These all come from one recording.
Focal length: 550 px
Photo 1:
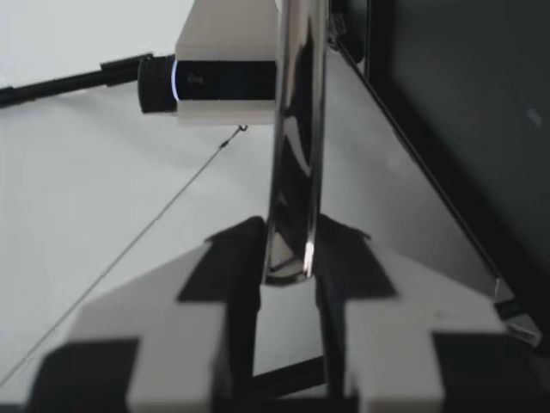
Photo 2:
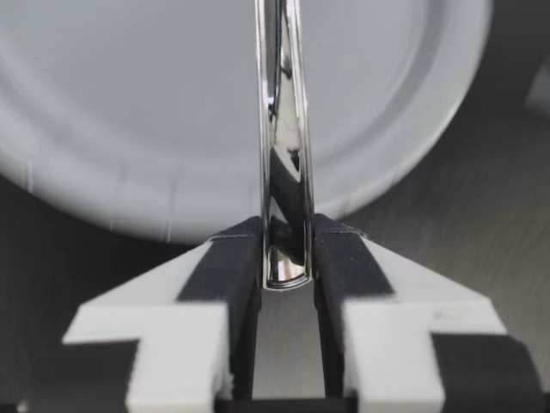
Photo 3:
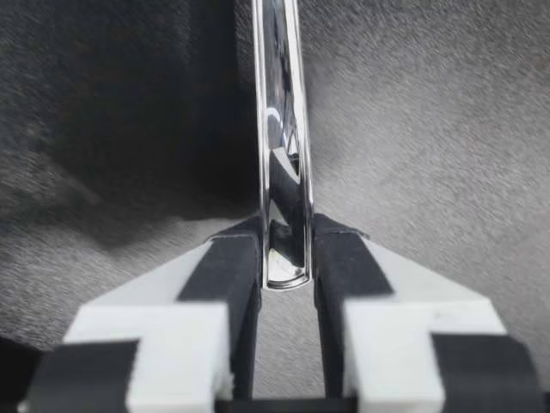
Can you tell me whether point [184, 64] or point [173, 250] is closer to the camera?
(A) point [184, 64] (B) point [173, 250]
A

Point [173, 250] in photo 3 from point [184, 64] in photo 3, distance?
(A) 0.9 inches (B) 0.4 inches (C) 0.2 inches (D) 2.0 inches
D

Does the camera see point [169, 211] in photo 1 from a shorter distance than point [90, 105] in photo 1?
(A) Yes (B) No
A

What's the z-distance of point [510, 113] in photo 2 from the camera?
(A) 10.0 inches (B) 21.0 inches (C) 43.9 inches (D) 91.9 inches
A

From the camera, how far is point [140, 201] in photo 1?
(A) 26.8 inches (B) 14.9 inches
A

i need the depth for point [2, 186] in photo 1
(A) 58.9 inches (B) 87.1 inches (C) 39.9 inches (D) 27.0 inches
D

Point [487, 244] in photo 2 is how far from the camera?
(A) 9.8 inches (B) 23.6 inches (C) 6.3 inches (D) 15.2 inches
A

